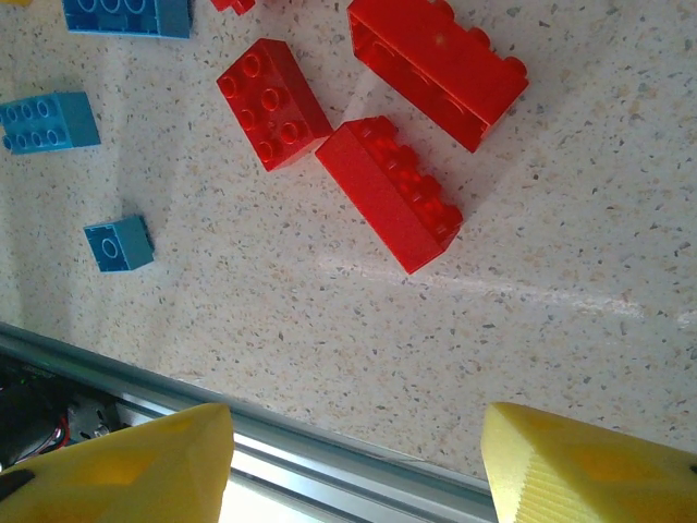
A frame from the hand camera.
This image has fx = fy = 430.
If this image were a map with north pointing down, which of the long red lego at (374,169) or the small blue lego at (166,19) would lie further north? the long red lego
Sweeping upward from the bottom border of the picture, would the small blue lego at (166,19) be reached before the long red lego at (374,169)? no
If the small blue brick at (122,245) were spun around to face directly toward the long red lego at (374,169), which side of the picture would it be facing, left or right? right
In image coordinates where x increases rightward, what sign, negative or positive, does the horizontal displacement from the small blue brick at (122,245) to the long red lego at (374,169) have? positive
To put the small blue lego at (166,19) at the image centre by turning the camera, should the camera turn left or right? left
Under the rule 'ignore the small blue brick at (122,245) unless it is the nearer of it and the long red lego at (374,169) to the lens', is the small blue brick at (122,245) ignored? yes
